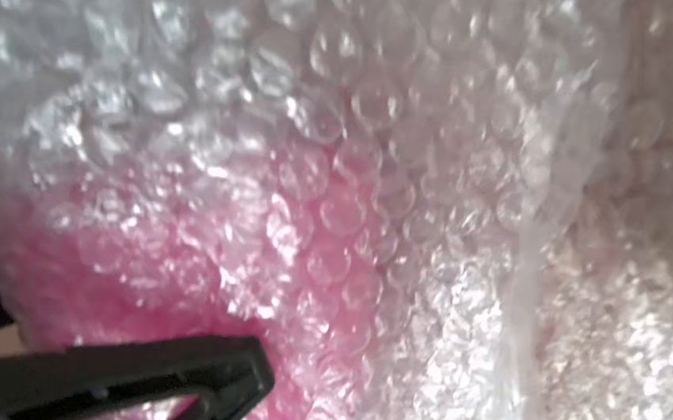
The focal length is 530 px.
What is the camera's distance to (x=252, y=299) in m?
0.14

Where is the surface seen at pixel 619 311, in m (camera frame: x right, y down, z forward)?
(0.071, 0.023, 0.120)

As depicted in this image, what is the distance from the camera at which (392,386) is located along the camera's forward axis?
0.15 metres

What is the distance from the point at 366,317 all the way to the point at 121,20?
0.08 m

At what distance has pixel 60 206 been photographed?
13.6 centimetres

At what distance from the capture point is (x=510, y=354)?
0.14 meters

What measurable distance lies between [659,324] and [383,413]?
79mm

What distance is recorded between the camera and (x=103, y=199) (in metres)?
0.13

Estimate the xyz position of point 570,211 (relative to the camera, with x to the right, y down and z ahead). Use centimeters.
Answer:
(5.7, 0.0, 12.1)

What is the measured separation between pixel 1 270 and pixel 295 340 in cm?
7.2

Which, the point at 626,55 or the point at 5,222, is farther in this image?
the point at 5,222

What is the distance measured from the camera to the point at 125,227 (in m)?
0.14

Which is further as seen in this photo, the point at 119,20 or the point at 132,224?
the point at 132,224

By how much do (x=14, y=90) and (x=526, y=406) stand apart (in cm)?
13.8

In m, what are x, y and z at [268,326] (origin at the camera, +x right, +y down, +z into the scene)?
(-0.017, 0.029, 0.145)

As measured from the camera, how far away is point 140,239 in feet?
0.45

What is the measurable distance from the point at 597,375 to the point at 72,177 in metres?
0.13

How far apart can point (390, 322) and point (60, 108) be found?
85 mm

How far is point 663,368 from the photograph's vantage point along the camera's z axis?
115 mm

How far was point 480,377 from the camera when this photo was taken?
5.53 inches
